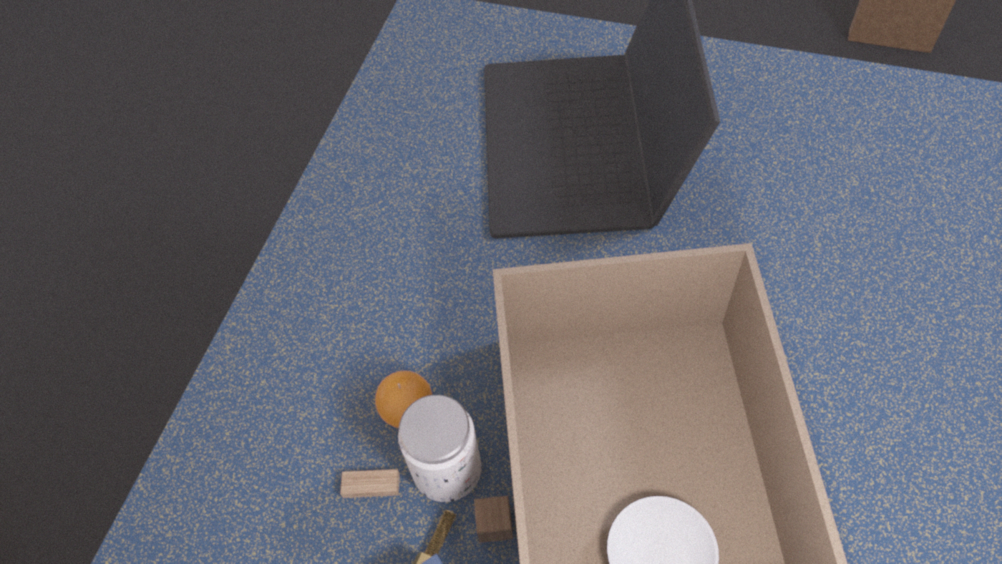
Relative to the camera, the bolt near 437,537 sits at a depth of 38.2 inches.
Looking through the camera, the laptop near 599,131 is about 51.1 inches away.
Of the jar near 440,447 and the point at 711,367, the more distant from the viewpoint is the point at 711,367.
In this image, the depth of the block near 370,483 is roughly 39.9 inches.
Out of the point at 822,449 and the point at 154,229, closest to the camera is the point at 822,449.
